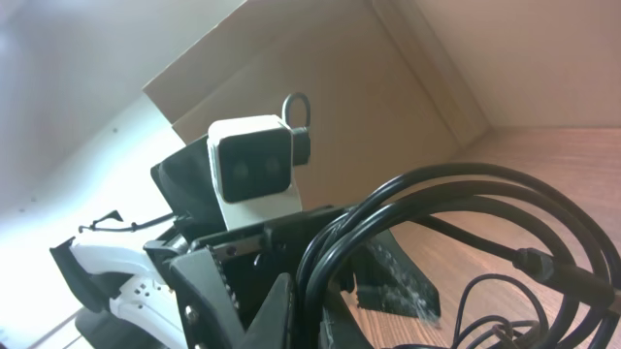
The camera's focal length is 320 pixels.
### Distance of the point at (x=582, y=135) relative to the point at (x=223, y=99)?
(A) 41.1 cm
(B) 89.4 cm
(B) 89.4 cm

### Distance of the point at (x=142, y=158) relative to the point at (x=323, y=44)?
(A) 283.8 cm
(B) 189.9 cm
(B) 189.9 cm

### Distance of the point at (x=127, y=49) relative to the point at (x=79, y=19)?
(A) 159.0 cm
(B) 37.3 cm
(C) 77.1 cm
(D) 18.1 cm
(B) 37.3 cm

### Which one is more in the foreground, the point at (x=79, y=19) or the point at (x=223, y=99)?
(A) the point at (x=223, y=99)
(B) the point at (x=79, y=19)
(A) the point at (x=223, y=99)

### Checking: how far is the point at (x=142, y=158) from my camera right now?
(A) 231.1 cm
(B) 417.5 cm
(A) 231.1 cm

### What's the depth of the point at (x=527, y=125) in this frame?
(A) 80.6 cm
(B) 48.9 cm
(A) 80.6 cm

